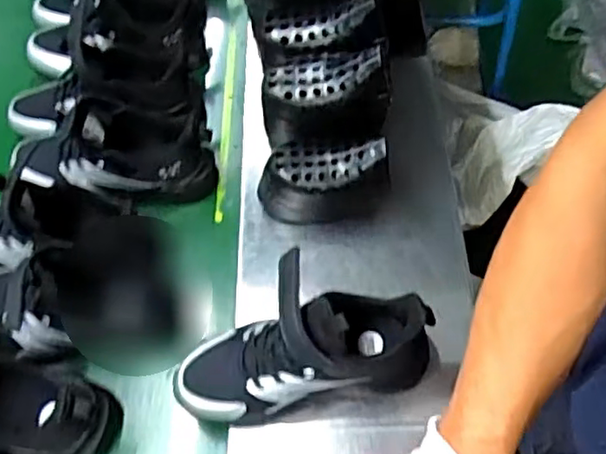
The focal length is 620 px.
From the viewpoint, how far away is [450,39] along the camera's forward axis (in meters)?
1.42

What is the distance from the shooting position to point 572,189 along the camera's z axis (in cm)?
34.0

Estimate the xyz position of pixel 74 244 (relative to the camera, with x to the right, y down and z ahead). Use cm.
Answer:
(-21.3, 1.5, 59.2)

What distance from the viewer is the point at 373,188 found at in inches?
27.05

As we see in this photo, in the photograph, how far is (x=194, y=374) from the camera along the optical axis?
1.806ft

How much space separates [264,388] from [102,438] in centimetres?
16.9

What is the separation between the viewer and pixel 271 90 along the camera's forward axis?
61.0 cm

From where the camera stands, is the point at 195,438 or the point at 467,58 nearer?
the point at 195,438

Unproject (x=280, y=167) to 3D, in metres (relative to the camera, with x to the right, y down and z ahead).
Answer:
(-0.021, -0.059, 0.606)

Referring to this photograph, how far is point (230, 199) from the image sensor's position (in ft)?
2.34

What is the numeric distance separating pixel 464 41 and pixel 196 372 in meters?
1.14

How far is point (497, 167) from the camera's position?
3.666 feet

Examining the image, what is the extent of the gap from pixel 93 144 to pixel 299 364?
324mm

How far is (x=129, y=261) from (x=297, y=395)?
0.21m

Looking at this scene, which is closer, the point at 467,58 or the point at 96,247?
the point at 96,247

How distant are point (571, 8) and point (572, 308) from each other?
1.71 metres

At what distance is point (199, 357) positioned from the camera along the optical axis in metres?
0.56

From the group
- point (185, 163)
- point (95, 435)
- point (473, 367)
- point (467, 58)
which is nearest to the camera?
point (473, 367)

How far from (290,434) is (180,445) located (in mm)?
100

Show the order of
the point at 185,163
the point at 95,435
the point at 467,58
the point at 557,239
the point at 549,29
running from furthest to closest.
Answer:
1. the point at 549,29
2. the point at 467,58
3. the point at 185,163
4. the point at 95,435
5. the point at 557,239

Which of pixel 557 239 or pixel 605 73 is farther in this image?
pixel 605 73

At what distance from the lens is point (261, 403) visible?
21.17 inches

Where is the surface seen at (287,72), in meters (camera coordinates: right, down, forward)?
(-0.014, -0.156, 0.614)
